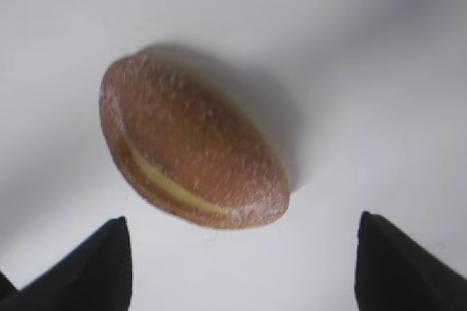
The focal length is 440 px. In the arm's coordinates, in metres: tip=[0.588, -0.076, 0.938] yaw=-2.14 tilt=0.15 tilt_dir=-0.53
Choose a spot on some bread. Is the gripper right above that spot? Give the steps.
Bread: at (191, 145)
Going straight down, the gripper lands at: (240, 168)
Offset right in the image: about -0.021 m
Offset up in the image: about 0.011 m
Image right, in the arm's axes = (cos(yaw), sin(yaw)) = (cos(-2.14), sin(-2.14)) = (-0.539, -0.842)
Image up, in the arm's axes = (-sin(yaw), cos(yaw)) = (0.842, -0.539)
Move = offset right * image right + offset up * image up = -0.021 * (-0.539, -0.842) + 0.011 * (0.842, -0.539) = (0.021, 0.012) m
Goal = tip + move = (0.588, -0.076) + (0.021, 0.012) = (0.609, -0.064) m
Length of the move = sqrt(0.021^2 + 0.012^2) = 0.024 m
Lined up (within 0.02 m)? 0.024 >= 0.02, so no
